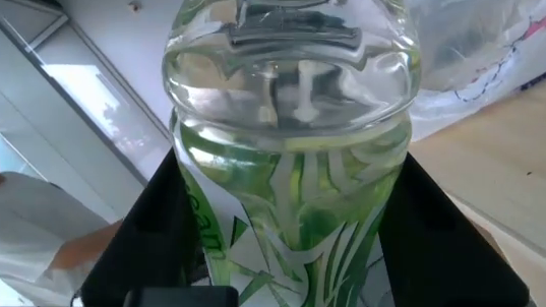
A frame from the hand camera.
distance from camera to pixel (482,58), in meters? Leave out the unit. 0.477
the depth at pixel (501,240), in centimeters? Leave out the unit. 24.5
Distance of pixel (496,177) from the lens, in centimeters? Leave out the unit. 29.3
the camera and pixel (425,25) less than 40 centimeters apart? nope
